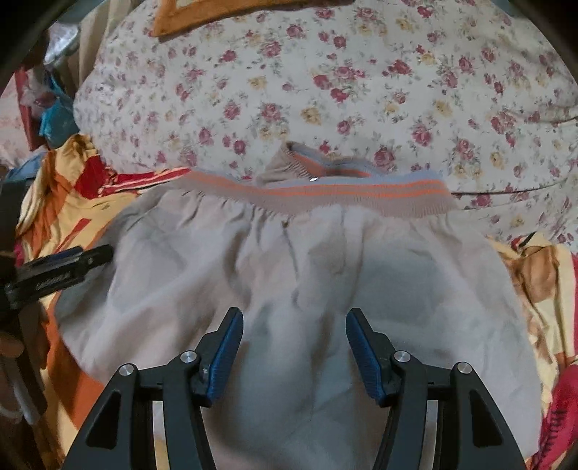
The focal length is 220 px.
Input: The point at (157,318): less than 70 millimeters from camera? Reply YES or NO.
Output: NO
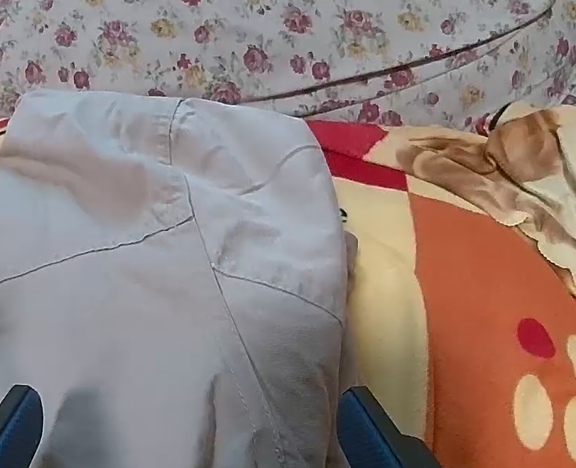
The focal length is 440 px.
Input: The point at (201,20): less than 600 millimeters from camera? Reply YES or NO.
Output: YES
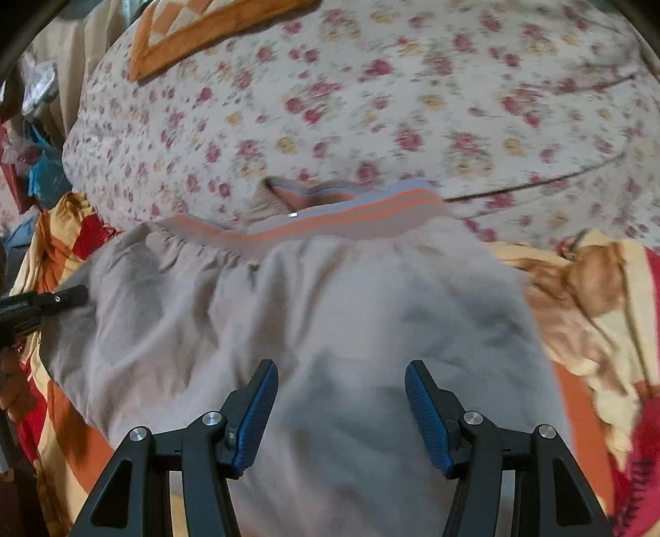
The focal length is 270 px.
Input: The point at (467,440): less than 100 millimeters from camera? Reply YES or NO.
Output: YES
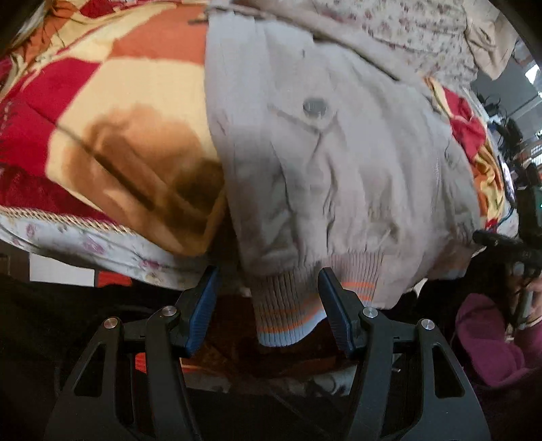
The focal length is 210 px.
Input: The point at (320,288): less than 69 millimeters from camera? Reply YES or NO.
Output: NO
